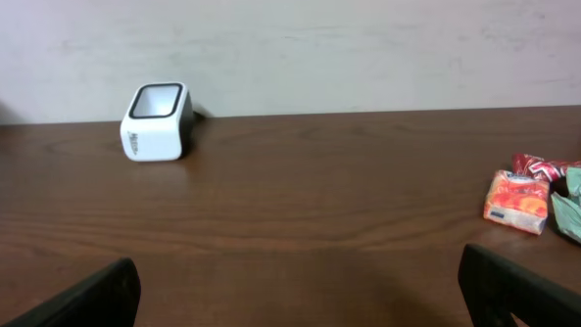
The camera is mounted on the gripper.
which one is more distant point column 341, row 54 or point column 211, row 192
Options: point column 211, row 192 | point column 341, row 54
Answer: point column 341, row 54
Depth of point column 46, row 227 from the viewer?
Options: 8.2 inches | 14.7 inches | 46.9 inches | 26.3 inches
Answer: 14.7 inches
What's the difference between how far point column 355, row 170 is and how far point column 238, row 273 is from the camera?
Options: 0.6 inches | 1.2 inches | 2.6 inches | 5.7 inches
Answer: 5.7 inches
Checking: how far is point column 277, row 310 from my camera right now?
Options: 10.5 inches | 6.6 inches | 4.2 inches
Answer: 10.5 inches
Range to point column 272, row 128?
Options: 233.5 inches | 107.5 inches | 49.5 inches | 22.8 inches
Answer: 22.8 inches
